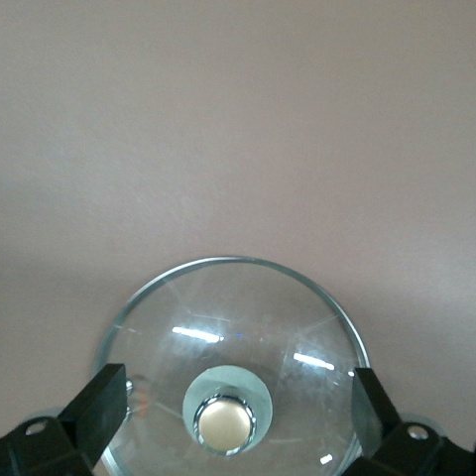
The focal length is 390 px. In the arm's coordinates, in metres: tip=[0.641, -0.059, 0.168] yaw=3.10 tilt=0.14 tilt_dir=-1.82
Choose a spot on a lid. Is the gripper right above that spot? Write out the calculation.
Lid: pixel (241, 318)
Where the gripper would land: (247, 324)
Gap right in the image ≈ -0.004 m
Gap up in the image ≈ 0.005 m
Image right, in the arm's axes = (cos(yaw), sin(yaw)) = (cos(3.10), sin(3.10)) = (-0.999, 0.042)
Image up, in the arm's axes = (-sin(yaw), cos(yaw)) = (-0.042, -0.999)
Move = gap right × image right + gap up × image up = -0.004 × (-0.999, 0.042) + 0.005 × (-0.042, -0.999) = (0.004, -0.005) m
Target = tip + move = (0.641, -0.059) + (0.004, -0.005) = (0.645, -0.064) m
Length of the move = √(0.004² + (-0.005)²) = 0.006 m
Lined up (within 0.02 m)? 0.006 < 0.02, so yes
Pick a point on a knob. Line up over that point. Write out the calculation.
Knob: pixel (224, 420)
Where the gripper would land: (247, 324)
Gap right in the image ≈ -0.016 m
Gap up in the image ≈ -0.060 m
Image right, in the arm's axes = (cos(yaw), sin(yaw)) = (cos(3.10), sin(3.10)) = (-0.999, 0.042)
Image up, in the arm's axes = (-sin(yaw), cos(yaw)) = (-0.042, -0.999)
Move = gap right × image right + gap up × image up = -0.016 × (-0.999, 0.042) + (-0.060) × (-0.042, -0.999) = (0.019, 0.059) m
Target = tip + move = (0.641, -0.059) + (0.019, 0.059) = (0.660, 0.000) m
Length of the move = √(0.019² + 0.059²) = 0.062 m
Lined up before the move (within 0.02 m)? 0.062 ≥ 0.02, so no
